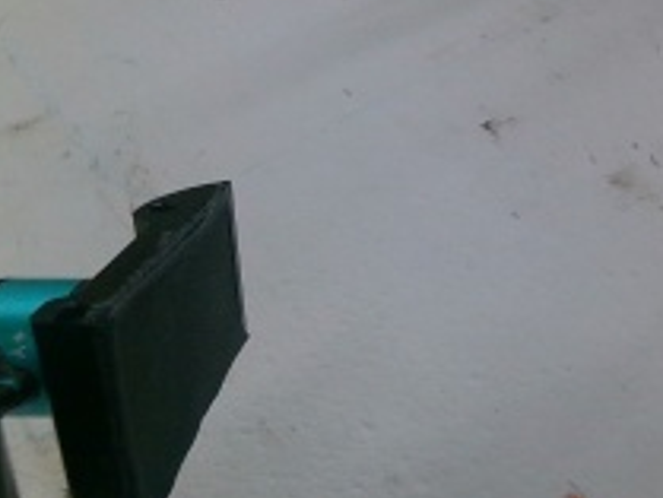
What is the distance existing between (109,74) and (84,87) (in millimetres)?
11

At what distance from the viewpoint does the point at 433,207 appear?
22.0 centimetres

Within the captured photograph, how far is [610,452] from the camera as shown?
16.1 cm

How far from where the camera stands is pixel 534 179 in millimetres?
222

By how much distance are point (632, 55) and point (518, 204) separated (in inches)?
3.83

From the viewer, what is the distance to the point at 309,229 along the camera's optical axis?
222 millimetres

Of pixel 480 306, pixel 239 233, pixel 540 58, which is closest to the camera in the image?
pixel 480 306

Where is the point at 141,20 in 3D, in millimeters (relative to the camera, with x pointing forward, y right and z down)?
(317, -83, -102)

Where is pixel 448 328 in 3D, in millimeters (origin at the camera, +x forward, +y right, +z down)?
(190, 33, 22)

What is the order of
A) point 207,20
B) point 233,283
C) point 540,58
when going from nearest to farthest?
point 233,283, point 540,58, point 207,20

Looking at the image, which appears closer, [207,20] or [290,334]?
[290,334]

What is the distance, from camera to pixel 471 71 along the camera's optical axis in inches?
10.39

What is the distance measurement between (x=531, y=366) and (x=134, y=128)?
17.0 cm

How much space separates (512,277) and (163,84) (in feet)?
0.536

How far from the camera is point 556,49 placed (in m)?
0.268

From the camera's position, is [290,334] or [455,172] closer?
[290,334]

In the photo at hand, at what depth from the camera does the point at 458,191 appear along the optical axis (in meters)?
0.223

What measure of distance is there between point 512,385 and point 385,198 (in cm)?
7.8

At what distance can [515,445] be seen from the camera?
16.6 centimetres

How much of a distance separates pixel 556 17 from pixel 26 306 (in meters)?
0.260

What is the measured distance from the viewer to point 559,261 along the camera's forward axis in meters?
0.199

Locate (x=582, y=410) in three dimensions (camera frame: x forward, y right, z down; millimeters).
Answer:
(169, 63, 41)

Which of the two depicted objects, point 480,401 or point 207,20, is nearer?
point 480,401
